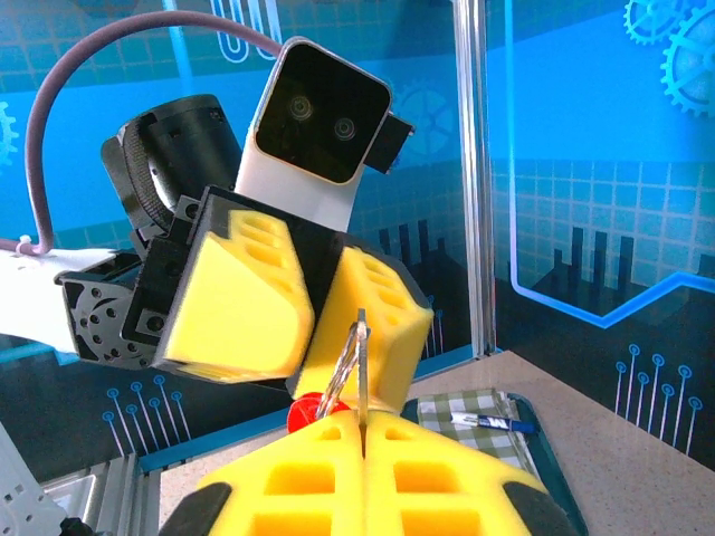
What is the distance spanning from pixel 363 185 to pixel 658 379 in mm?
558

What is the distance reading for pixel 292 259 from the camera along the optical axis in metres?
0.122

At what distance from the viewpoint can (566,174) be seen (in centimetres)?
70.0

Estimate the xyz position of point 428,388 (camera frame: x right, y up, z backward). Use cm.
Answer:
(13.3, -22.2, -84.1)

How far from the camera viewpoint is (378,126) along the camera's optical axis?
0.550 feet

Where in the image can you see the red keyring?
[301, 413]

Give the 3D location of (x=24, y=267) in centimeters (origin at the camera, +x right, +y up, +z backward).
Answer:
(-21.8, 0.3, -28.2)

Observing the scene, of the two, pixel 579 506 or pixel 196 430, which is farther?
pixel 196 430

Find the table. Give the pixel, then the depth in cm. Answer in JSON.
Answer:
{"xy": [627, 458], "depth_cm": 61.4}

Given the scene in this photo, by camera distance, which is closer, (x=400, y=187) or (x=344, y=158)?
(x=344, y=158)

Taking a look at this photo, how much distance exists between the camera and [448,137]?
0.850 metres

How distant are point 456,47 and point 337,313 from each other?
81.4 cm

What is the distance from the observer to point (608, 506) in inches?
21.54

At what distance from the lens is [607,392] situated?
71.6 cm

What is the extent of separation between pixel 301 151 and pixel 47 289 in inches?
7.96

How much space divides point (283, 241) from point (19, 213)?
0.670 meters

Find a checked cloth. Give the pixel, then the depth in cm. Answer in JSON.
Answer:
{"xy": [442, 407], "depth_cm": 75.7}

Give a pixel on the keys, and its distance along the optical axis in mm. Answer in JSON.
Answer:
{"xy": [361, 374], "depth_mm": 86}

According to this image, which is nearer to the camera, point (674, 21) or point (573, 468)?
point (674, 21)

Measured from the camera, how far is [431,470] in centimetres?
7.2

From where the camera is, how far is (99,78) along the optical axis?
23.97 inches
